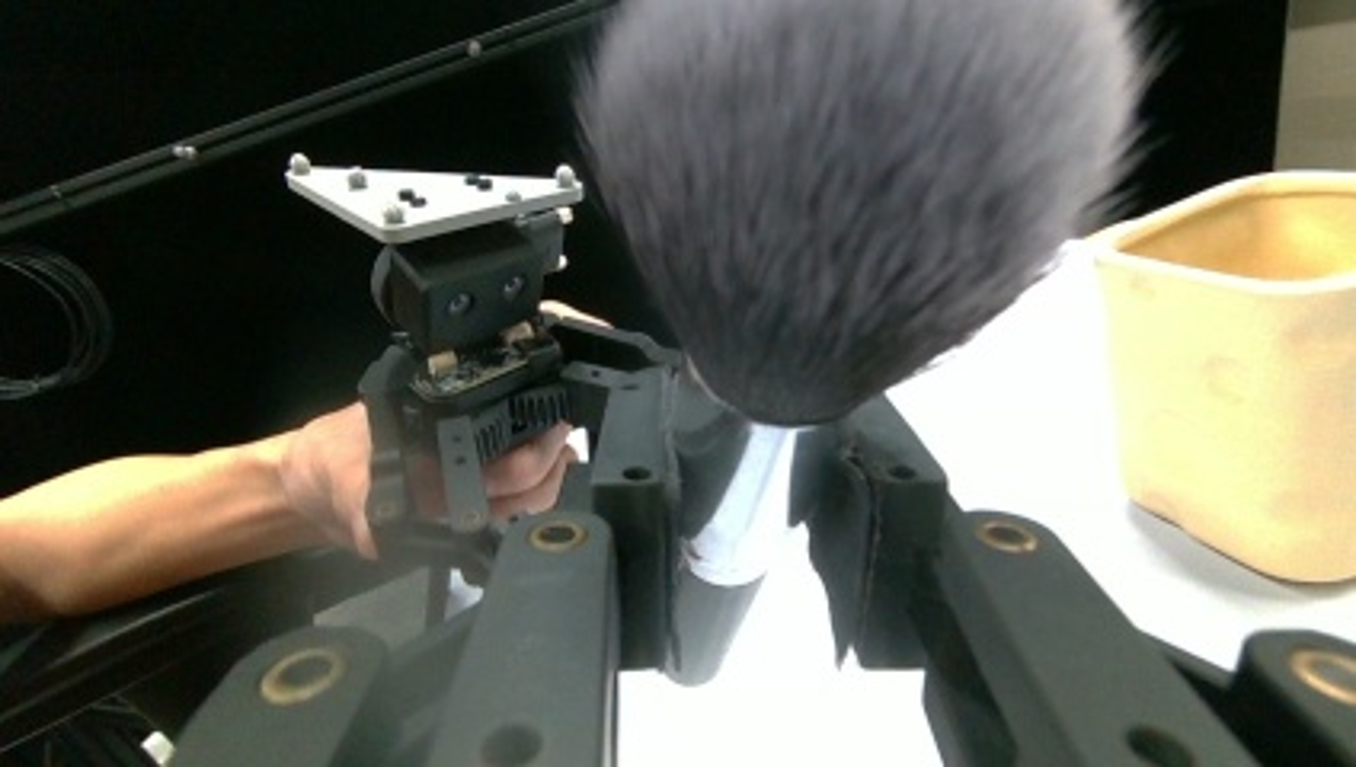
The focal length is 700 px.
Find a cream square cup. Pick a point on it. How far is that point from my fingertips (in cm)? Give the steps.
Where the fingertips would meet: at (731, 423), depth ~ 11.2 cm
Cream square cup: at (1274, 397), depth ~ 19.4 cm
Forward = object depth - fingertip depth = 19.4 - 11.2 = 8.2 cm
Right of the fingertips ~ 15.9 cm
Down from the fingertips ~ -0.2 cm
Distance = sqrt(forward**2 + right**2 + down**2) = sqrt(8.2**2 + 15.9**2 + (-0.2)**2) = 17.9 cm
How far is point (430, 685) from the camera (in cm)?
6.1
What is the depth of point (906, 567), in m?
0.076
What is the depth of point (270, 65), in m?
0.643
